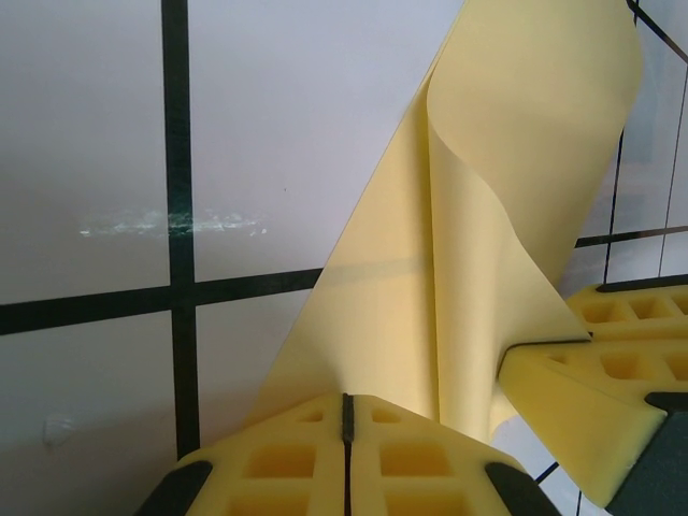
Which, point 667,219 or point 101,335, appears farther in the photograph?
point 667,219

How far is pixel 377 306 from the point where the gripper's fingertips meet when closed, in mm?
25

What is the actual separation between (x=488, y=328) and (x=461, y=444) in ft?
0.147

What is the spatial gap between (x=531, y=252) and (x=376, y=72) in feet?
0.296

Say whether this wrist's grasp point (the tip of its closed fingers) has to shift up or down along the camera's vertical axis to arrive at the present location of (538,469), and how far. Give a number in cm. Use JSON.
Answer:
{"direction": "down", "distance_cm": 5.3}

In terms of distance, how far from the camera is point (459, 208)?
96 mm

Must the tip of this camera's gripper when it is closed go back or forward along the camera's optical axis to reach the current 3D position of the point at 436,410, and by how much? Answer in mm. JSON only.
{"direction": "forward", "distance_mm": 27}

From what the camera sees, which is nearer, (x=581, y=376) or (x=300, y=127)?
(x=300, y=127)

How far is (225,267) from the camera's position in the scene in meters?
0.074

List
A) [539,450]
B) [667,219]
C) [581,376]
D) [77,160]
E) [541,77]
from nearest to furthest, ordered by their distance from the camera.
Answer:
[77,160] < [581,376] < [541,77] < [539,450] < [667,219]

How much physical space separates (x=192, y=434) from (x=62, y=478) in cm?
1.9

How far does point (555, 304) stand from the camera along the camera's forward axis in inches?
4.54

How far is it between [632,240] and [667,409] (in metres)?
0.161

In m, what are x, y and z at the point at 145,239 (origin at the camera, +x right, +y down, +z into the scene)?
(-0.030, -0.003, 0.064)

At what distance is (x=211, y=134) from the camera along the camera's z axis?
0.069 meters

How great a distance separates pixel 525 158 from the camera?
0.448ft

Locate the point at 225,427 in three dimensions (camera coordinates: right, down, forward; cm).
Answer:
(-2.1, 3.0, 7.7)

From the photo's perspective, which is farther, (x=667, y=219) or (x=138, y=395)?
(x=667, y=219)

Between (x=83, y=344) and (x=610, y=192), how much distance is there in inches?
8.21

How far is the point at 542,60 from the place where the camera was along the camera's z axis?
136 mm

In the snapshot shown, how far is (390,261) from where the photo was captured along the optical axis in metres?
0.101

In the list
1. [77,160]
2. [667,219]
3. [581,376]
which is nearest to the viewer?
[77,160]

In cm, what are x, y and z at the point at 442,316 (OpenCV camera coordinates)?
(2.6, 1.4, 10.8)

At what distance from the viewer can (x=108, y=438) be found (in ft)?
0.211

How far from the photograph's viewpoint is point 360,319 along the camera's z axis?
97 mm

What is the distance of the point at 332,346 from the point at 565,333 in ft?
0.228

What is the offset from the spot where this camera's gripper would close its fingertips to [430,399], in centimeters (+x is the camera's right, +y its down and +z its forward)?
(2.3, 0.5, 2.5)
